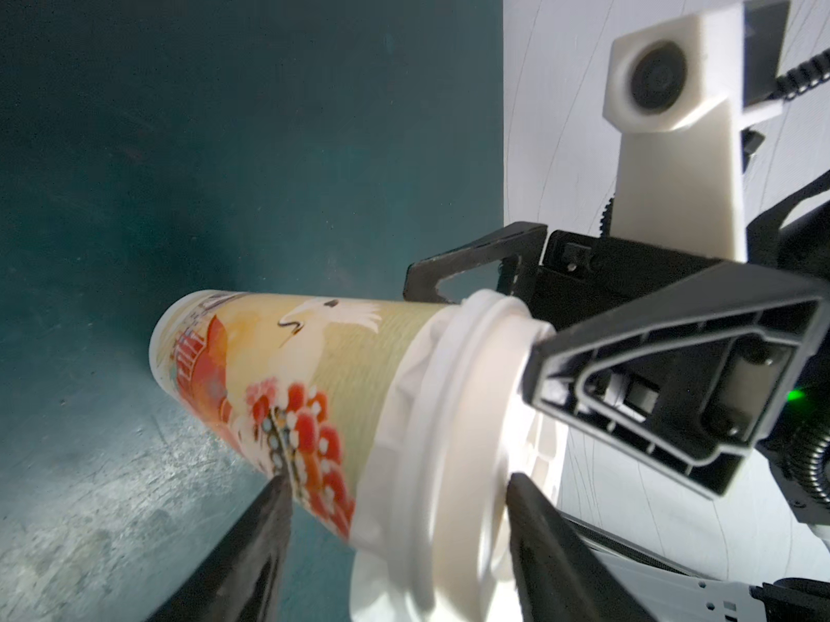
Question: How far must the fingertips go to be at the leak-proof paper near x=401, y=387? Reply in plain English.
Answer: The leak-proof paper near x=401, y=387 lies roughly 3.6 cm from the fingertips.

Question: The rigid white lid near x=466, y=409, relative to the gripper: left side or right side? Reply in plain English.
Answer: The rigid white lid near x=466, y=409 is positioned to the gripper's right.

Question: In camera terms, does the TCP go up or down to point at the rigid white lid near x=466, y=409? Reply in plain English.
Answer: In the camera picture, the jaws need to travel toward the rigid white lid near x=466, y=409 by going up.

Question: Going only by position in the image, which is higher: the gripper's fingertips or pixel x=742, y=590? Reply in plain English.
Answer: In the image, the gripper's fingertips appear higher than pixel x=742, y=590.

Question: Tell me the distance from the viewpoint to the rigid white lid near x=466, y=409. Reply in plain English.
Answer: The rigid white lid near x=466, y=409 has a depth from the camera of 7.5 cm.

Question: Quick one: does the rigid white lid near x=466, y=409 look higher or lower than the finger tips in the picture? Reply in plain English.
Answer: The rigid white lid near x=466, y=409 is higher in the picture.

